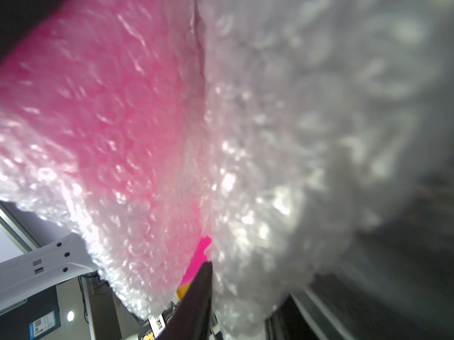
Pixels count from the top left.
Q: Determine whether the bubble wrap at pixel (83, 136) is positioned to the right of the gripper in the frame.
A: No.
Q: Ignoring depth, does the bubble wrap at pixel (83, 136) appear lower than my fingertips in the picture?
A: No.
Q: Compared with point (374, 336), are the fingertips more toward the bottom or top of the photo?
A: Top.
